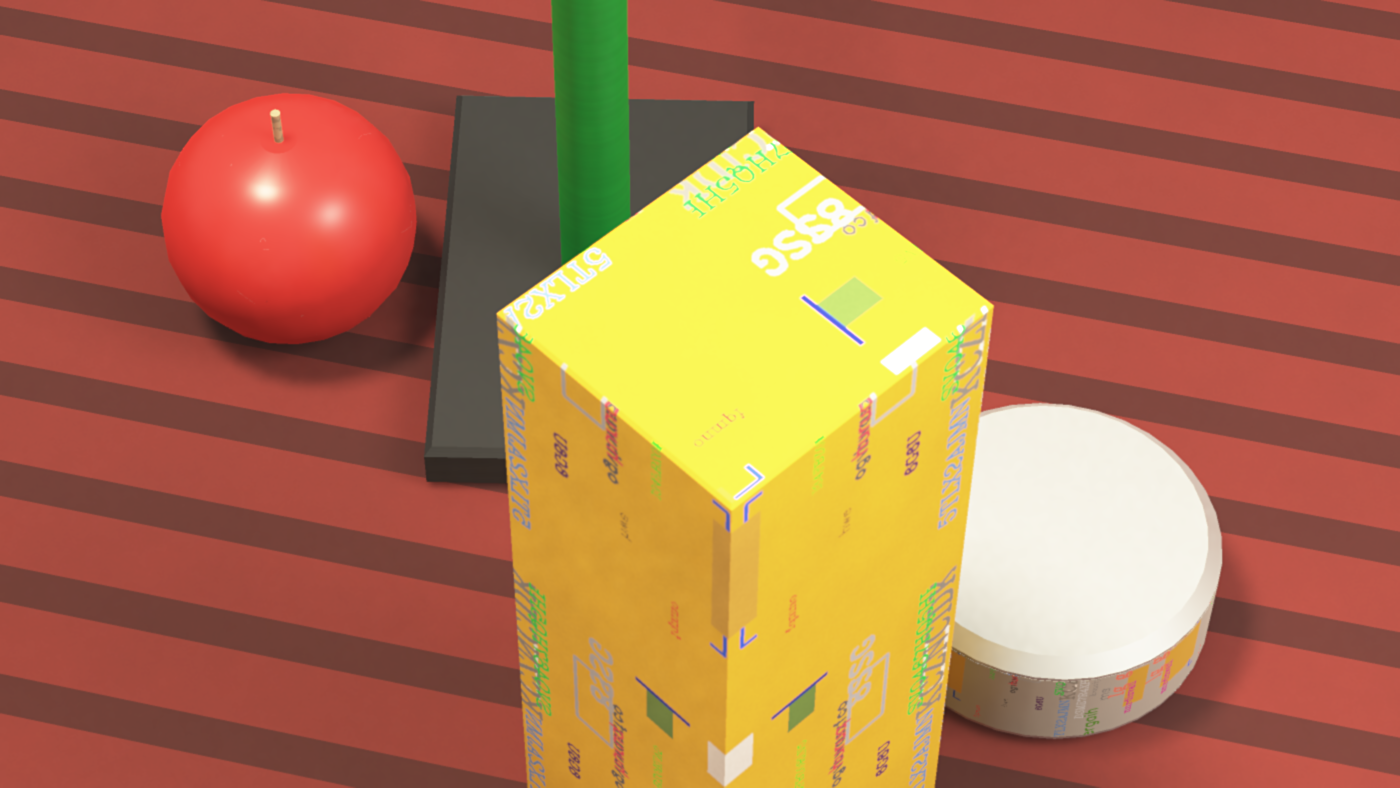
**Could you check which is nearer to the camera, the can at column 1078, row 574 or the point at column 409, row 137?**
the can at column 1078, row 574

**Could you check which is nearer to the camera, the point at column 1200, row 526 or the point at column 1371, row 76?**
the point at column 1200, row 526

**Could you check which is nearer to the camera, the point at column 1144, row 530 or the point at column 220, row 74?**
the point at column 1144, row 530

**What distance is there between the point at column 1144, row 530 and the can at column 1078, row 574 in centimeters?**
2.2 cm

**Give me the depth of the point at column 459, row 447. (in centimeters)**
85.1 cm

